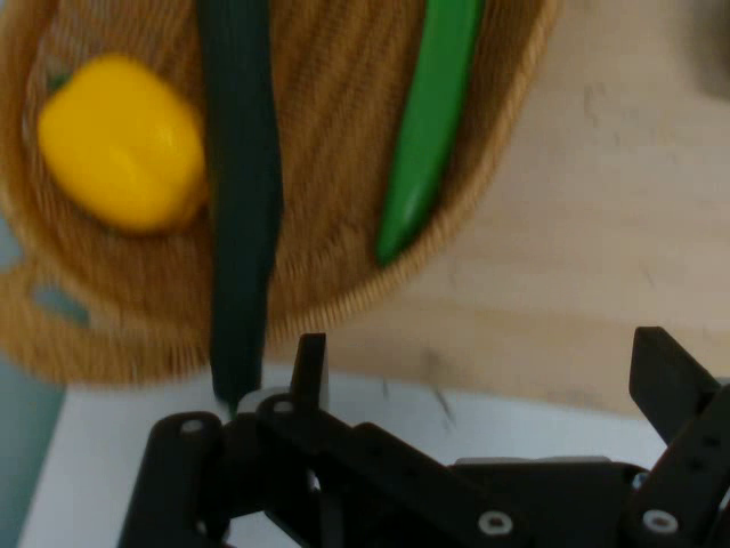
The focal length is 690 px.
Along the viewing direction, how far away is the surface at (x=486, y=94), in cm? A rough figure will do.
about 34cm
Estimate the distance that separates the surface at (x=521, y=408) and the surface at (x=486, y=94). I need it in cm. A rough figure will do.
about 16cm
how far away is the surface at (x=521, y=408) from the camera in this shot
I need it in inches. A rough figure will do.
about 14in
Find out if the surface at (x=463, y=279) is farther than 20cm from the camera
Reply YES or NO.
YES
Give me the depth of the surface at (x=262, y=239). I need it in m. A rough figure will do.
about 0.31m
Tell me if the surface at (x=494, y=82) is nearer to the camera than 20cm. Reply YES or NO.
NO
